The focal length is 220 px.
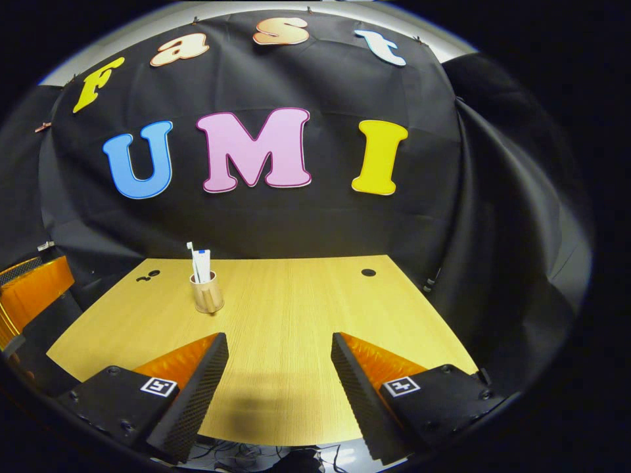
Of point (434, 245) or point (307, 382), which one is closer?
point (307, 382)

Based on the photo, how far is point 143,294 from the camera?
516 mm

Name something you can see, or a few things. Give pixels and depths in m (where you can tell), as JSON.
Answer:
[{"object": "toothbrush", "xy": [190, 248]}, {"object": "cup", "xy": [206, 294], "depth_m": 0.496}]

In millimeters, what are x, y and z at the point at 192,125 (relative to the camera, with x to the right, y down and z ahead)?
(-369, -411, 498)

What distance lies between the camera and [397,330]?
1.523 ft

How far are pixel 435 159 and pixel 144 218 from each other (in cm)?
116.4

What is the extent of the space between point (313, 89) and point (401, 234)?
71.2 centimetres

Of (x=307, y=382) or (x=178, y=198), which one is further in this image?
(x=178, y=198)

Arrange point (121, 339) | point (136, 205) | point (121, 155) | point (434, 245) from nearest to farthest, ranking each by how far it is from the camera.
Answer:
point (121, 339) < point (121, 155) < point (136, 205) < point (434, 245)

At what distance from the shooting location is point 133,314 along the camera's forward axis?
0.411m

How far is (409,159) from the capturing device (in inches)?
26.74

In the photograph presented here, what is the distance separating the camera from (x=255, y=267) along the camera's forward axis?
786 millimetres

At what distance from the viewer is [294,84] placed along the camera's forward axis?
20.20 inches

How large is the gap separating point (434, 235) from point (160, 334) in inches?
42.32

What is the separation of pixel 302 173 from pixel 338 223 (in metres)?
0.254

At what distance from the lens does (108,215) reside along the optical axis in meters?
0.539

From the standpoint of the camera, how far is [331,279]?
0.714m

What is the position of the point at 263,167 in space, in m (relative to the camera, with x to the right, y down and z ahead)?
(-0.161, -0.253, 0.633)
